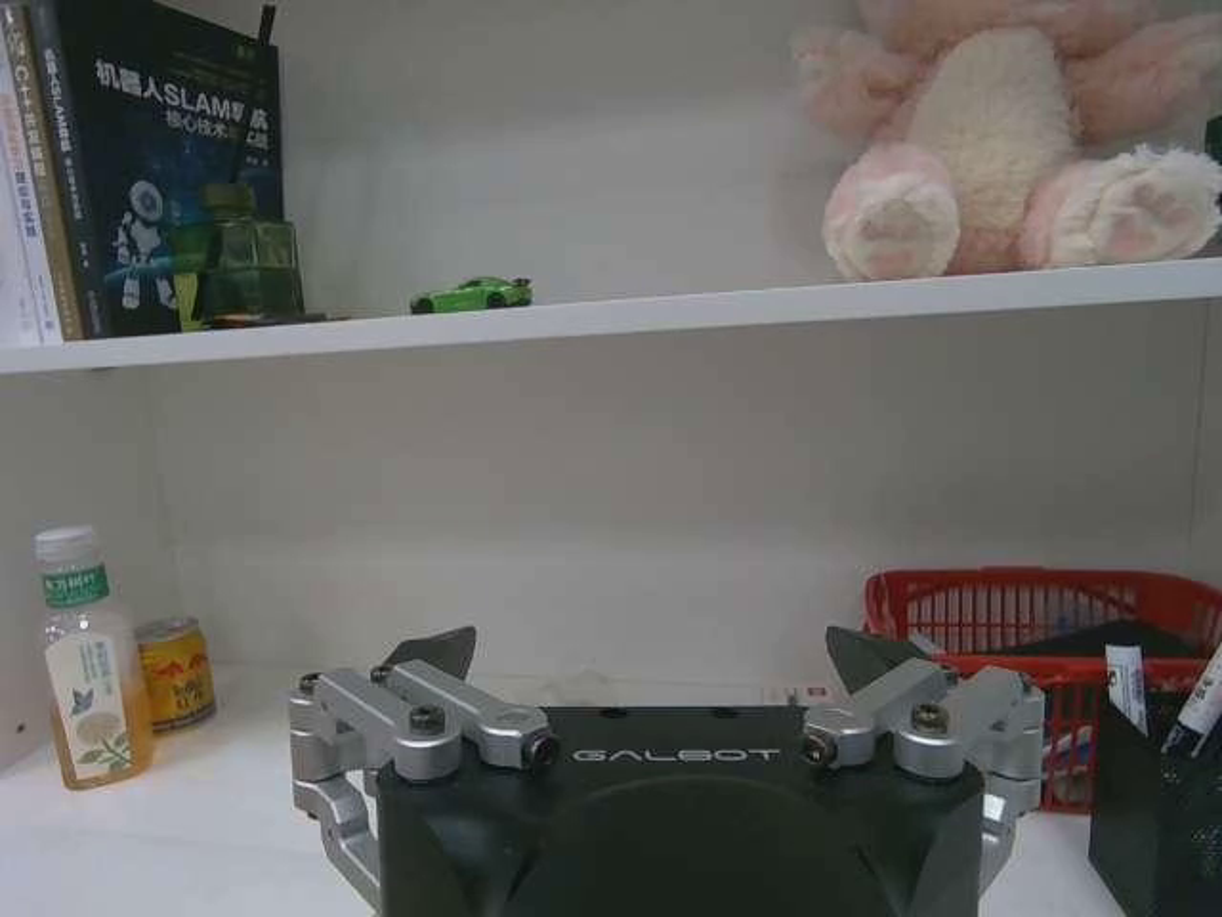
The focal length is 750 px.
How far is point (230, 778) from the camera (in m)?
0.592
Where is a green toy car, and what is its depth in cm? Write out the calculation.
Pixel: (472, 295)
Opposite edges: (412, 300), (532, 289)
Apparent size = √((532 − 412)² + (300 − 289)²) = 121 px
Physical size ≈ 8.1 cm
Distance = focal length × physical size / apparent size = 750 × 8.1 / 121 = 50.2 cm
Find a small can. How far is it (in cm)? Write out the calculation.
Pixel: (174, 669)
Opposite edges: (167, 621), (187, 724)
Apparent size = √((187 − 167)² + (724 − 621)²) = 105 px
Physical size ≈ 9.5 cm
Distance = focal length × physical size / apparent size = 750 × 9.5 / 105 = 67.9 cm
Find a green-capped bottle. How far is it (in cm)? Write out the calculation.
Pixel: (86, 660)
Opposite edges: (76, 527), (109, 781)
Apparent size = √((109 − 76)² + (781 − 527)²) = 256 px
Physical size ≈ 20.5 cm
Distance = focal length × physical size / apparent size = 750 × 20.5 / 256 = 60.1 cm
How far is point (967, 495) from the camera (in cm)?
62.1
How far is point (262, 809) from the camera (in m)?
0.547
